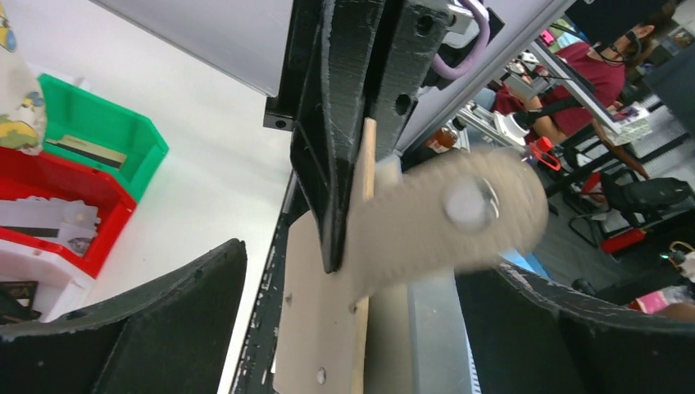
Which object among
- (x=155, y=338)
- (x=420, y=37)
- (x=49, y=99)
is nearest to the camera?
(x=155, y=338)

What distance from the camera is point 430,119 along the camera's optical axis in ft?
3.07

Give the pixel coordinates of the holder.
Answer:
[328,312]

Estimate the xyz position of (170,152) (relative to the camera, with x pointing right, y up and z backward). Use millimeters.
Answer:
(-323, 80, -621)

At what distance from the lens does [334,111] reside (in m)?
0.15

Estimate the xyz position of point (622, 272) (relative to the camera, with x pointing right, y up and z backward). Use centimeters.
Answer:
(275.7, -75.8, -359.8)

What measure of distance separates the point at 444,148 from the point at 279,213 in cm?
53.6

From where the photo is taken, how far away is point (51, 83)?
49.3 cm

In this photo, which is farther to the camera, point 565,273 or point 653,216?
point 653,216

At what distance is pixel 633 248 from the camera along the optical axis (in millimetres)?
3566

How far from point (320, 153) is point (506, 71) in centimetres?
94.9

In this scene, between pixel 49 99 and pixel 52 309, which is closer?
pixel 52 309

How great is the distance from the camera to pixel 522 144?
146.1 centimetres

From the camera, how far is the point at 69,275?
405 mm

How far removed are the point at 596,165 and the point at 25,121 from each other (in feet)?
12.56

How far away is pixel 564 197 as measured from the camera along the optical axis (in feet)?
12.49

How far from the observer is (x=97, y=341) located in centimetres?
6.2

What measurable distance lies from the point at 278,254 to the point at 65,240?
0.30 metres
